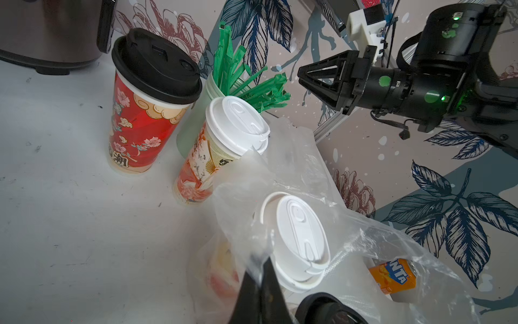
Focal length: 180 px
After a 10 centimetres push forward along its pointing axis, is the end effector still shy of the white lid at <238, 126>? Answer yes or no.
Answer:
yes
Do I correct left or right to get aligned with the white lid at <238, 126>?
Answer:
left
